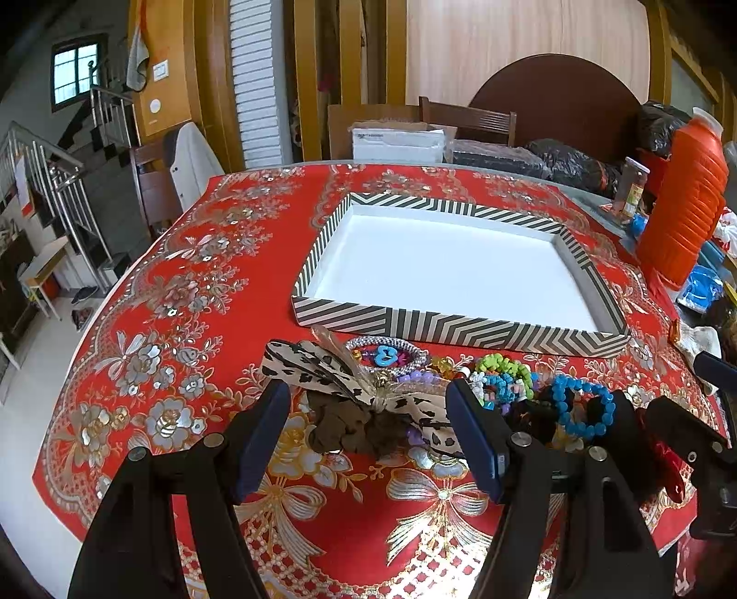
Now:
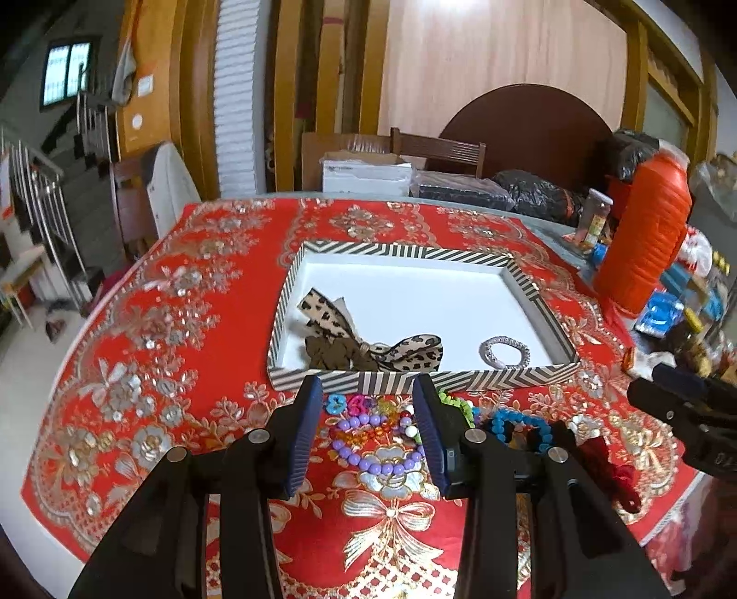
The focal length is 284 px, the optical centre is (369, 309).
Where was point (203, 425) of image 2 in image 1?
[227, 395]
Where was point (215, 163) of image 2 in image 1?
[239, 141]
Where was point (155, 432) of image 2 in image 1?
[172, 405]
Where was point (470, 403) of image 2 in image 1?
[528, 368]
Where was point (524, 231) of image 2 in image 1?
[562, 198]
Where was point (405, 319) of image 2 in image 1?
[451, 278]
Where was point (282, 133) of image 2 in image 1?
[307, 106]
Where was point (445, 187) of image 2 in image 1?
[479, 153]
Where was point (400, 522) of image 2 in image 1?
[453, 506]
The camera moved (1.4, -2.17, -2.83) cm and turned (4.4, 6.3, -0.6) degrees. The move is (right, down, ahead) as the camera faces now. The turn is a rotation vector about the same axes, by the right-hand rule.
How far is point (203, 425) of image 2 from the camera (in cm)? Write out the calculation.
In image 1: (227, 395)
Lens distortion: too large to triangulate
Depth by eye ≈ 20.8 cm
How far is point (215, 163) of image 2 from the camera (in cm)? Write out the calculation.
In image 1: (239, 141)
Lens distortion: too large to triangulate
Depth by eye ≈ 100.3 cm
